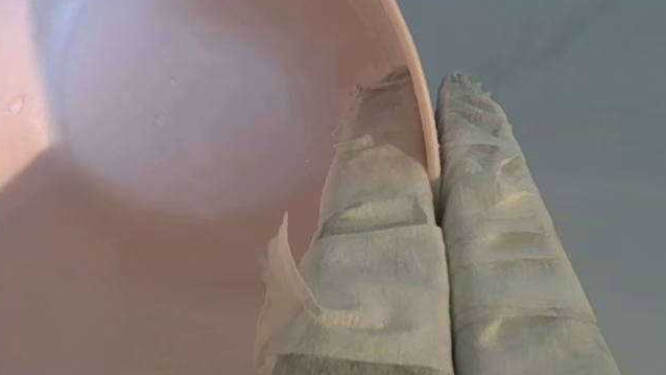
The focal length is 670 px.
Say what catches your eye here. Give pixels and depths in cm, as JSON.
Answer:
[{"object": "pink bowl", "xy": [105, 101], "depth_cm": 17.1}]

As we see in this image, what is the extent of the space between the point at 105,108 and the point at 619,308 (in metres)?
0.264

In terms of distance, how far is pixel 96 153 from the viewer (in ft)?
0.574

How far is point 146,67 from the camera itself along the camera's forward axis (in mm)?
167

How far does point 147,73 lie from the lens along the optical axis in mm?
167

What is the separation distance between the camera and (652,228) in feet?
1.085

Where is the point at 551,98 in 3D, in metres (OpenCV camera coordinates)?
(0.125, -0.051, 0.376)

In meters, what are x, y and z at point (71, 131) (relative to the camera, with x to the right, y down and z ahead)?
(-0.067, -0.015, 0.173)

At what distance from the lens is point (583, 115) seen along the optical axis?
1.192 feet

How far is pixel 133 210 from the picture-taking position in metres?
0.178

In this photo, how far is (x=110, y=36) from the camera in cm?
16.4

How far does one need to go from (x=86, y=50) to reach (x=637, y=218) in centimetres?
27.9

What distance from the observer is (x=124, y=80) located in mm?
169
